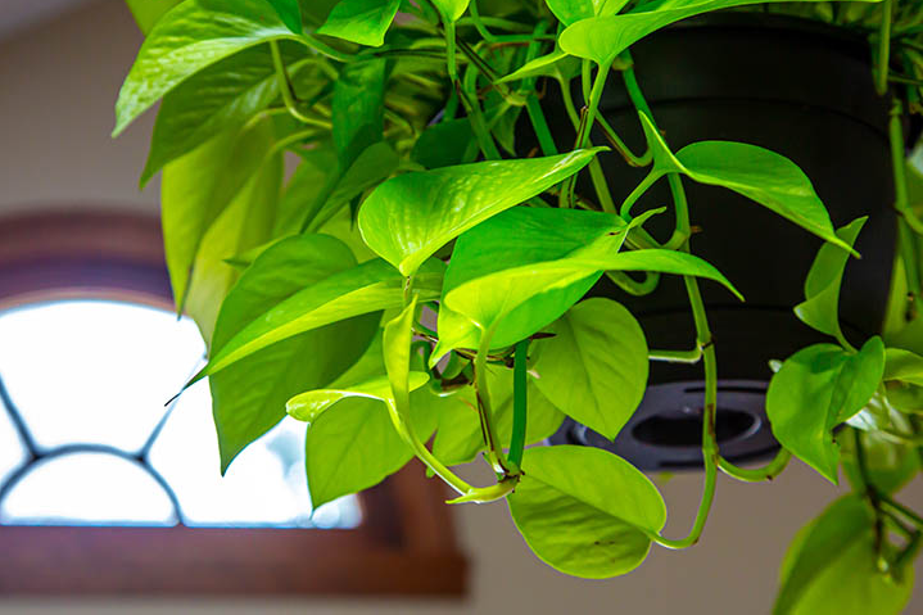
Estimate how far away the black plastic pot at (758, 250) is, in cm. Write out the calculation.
Edges: (761, 12), (689, 469)
Actual size ≈ 18.6 cm
Size in the image = √((761 - 689)² + (469 - 12)²) = 463 px
Focal length ≈ 2100 px
Depth = focal length × actual size / size in the image = 2100 × 18.6 / 463 = 84.4 cm
